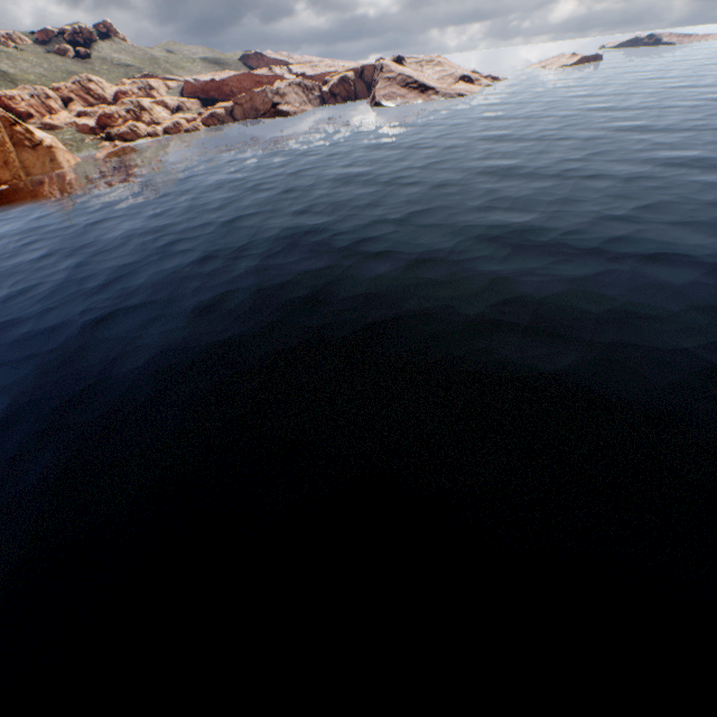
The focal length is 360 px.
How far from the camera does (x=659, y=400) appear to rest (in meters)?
16.1

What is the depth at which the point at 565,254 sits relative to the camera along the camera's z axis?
27.1 metres

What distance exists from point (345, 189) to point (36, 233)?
3937 centimetres

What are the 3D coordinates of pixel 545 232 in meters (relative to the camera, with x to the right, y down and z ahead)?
(15.78, -10.66, 30.33)

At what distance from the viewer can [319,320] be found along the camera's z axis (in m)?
23.8

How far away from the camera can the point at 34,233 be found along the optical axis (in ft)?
149

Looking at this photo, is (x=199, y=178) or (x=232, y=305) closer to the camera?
(x=232, y=305)

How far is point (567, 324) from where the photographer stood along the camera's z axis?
20.8 meters

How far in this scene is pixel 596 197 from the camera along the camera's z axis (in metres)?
35.2

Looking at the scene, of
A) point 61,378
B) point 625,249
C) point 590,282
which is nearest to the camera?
point 61,378

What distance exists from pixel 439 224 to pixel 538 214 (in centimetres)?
910

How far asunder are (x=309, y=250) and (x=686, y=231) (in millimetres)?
30395

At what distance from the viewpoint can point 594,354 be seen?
18.7m

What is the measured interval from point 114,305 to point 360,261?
65.3ft

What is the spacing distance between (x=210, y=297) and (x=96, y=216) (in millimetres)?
34471

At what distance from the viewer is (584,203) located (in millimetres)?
34375

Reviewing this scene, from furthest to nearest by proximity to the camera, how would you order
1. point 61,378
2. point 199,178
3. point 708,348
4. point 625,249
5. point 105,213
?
point 199,178, point 105,213, point 625,249, point 61,378, point 708,348

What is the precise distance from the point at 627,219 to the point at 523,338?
20391mm

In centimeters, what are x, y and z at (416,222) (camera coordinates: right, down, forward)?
(565, -1334, 3512)

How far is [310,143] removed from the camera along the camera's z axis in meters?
72.7

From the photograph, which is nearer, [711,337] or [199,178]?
[711,337]

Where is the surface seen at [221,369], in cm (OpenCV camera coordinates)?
(-802, 62, 2095)
